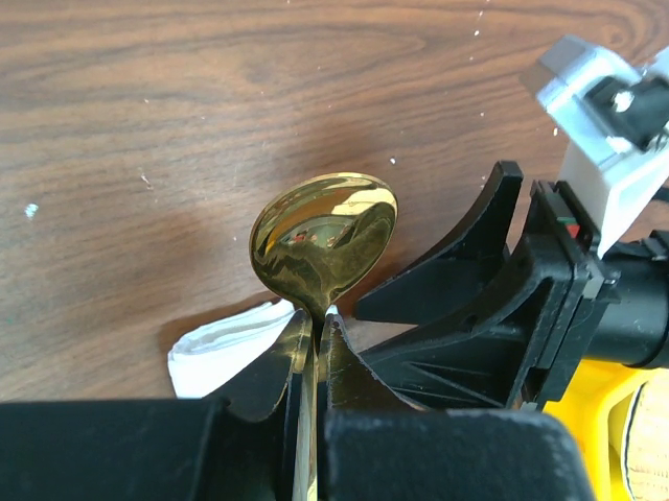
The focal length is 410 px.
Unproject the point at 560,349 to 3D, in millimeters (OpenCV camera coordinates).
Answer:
(88, 38, 162)

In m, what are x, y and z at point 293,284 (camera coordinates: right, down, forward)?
(-0.014, 0.009, 0.120)

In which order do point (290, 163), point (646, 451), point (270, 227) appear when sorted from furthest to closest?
point (646, 451) > point (290, 163) > point (270, 227)

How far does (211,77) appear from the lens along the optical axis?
202 millimetres

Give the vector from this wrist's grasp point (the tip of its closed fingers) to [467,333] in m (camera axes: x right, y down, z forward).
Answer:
(0.059, 0.008, 0.017)

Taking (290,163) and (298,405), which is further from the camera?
(290,163)

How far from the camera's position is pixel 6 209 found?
0.552 ft

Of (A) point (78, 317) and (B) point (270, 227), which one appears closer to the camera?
(B) point (270, 227)

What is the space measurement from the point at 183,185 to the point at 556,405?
1.098 ft

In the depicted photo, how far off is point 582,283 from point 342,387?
0.339 feet

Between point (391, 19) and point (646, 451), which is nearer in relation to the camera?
point (391, 19)

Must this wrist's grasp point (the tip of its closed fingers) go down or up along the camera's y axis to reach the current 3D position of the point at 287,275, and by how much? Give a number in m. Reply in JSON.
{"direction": "up", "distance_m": 0.018}

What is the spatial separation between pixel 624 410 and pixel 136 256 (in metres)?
0.418

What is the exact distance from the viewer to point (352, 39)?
23.7cm

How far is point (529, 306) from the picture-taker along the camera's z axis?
0.506 ft

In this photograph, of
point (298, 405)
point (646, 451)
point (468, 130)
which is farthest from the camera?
point (646, 451)

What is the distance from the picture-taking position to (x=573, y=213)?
0.166 m

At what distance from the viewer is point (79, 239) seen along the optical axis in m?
0.182

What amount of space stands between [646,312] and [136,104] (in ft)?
0.792

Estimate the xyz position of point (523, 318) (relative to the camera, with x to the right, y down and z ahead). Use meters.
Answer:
(0.071, 0.026, 0.159)

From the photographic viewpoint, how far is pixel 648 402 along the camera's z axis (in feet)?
1.217

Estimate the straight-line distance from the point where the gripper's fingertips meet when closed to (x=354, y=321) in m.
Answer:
0.113

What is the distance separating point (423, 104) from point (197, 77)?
143 millimetres

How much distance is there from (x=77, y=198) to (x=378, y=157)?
163mm

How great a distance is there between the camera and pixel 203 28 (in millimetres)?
197

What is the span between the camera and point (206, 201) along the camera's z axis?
20.7 cm

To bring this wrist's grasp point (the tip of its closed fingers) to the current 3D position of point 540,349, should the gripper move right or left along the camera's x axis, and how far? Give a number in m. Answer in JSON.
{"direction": "right", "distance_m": 0.087}
